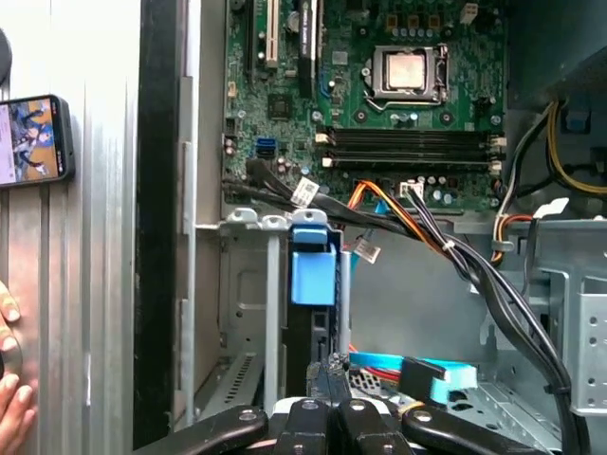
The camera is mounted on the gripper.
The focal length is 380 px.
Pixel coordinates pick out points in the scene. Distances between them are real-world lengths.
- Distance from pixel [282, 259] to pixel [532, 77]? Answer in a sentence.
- I get 0.262 m.
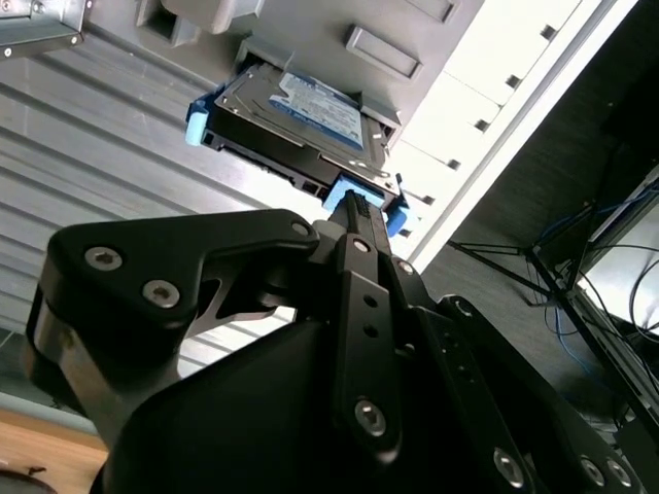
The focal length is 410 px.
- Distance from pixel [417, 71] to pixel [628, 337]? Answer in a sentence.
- I get 1.479 m.
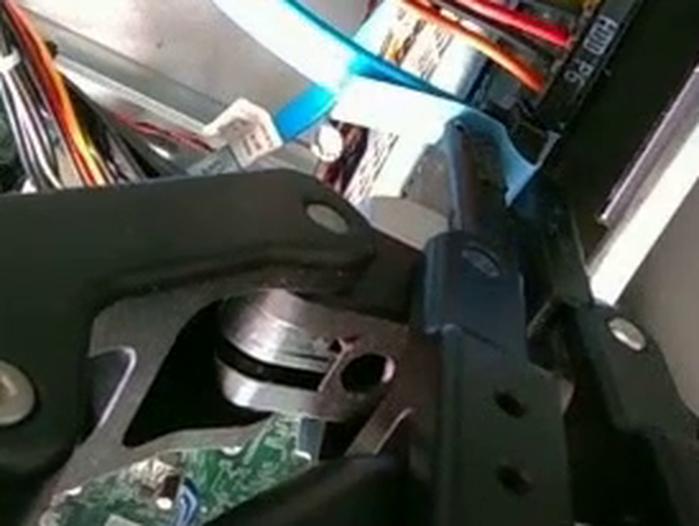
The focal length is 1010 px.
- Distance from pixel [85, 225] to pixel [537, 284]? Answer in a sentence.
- I get 0.063 m.
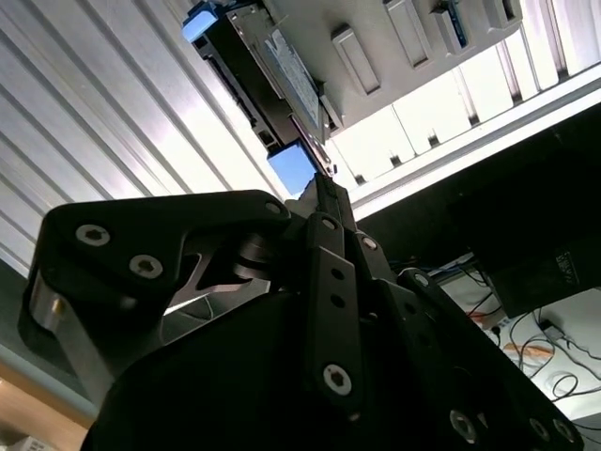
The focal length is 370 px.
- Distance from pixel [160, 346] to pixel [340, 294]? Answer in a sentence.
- I get 0.040 m.
